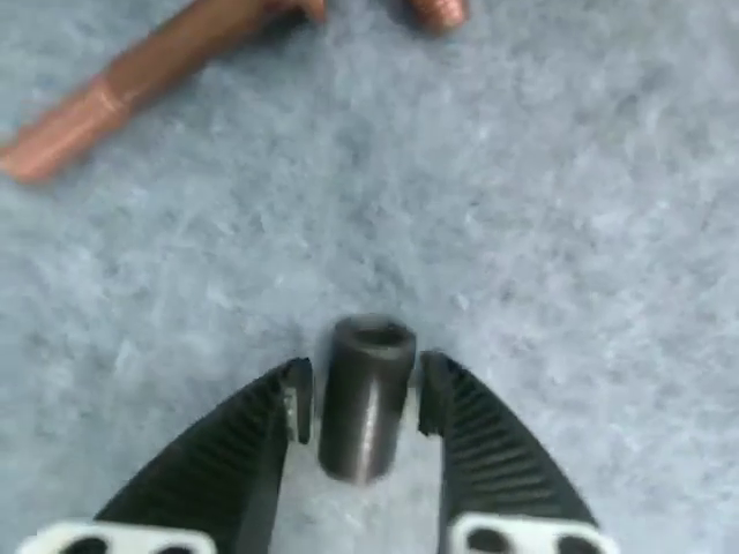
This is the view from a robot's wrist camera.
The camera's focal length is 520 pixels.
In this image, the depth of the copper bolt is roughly 3 in.
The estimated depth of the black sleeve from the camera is 4 in.
